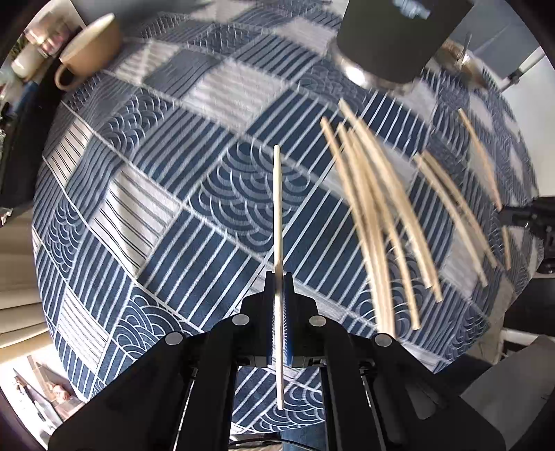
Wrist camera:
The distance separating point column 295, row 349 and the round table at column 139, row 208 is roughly 16 cm.
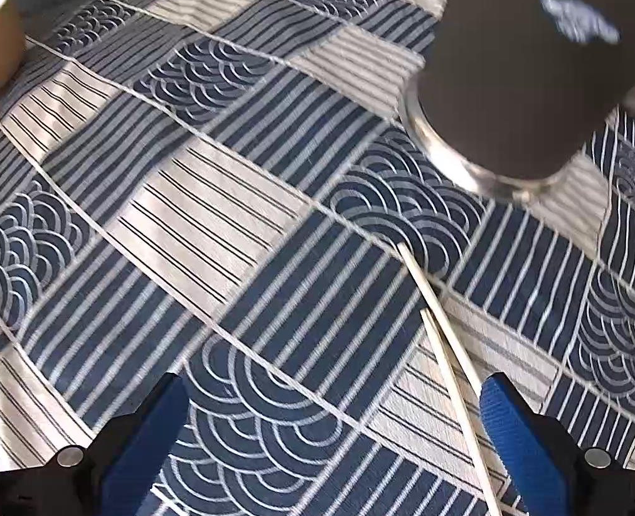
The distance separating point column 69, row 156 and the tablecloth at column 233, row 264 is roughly 13 cm.
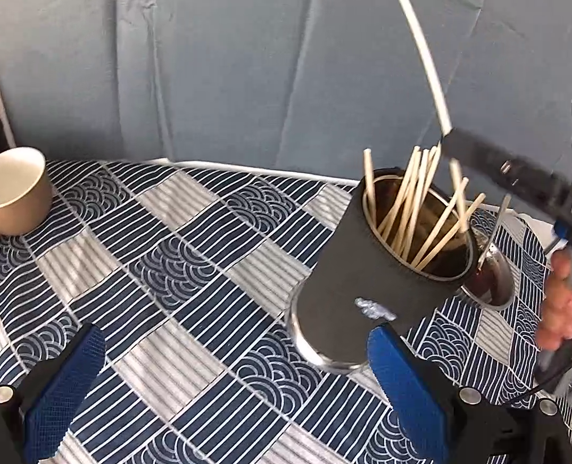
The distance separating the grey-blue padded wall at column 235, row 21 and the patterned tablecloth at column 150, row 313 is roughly 31 cm.
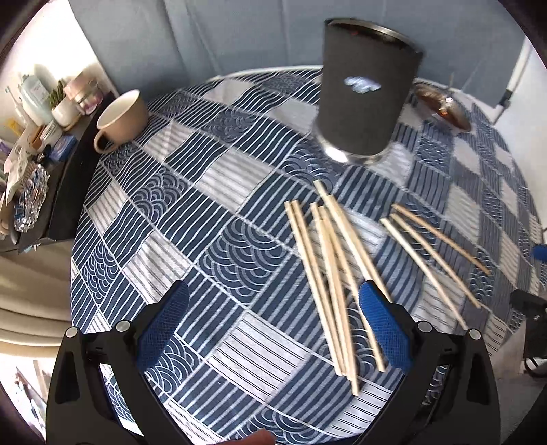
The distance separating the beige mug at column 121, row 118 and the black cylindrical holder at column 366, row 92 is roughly 35 cm.
